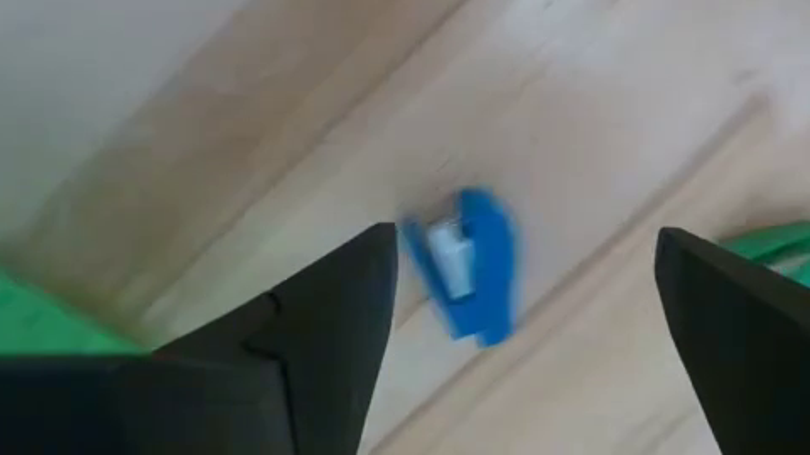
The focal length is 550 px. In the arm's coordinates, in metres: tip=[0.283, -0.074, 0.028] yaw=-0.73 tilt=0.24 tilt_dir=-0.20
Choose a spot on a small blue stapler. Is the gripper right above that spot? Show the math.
Small blue stapler: pixel (475, 263)
Spot straight below the gripper: (492, 200)
Gap right in the image ≈ -0.006 m
Gap up in the image ≈ -0.015 m
Image right, in the arm's axes = (cos(yaw), sin(yaw)) = (cos(-0.73), sin(-0.73)) = (0.745, -0.667)
Image up, in the arm's axes = (-sin(yaw), cos(yaw)) = (0.667, 0.745)
Move = gap right × image right + gap up × image up = -0.006 × (0.745, -0.667) + (-0.015) × (0.667, 0.745) = (-0.014, -0.007) m
Goal = tip + move = (0.283, -0.074) + (-0.014, -0.007) = (0.269, -0.081) m
Length of the move = √((-0.014)² + (-0.007)²) = 0.016 m
Lined up (within 0.02 m)? 0.016 < 0.02, so yes
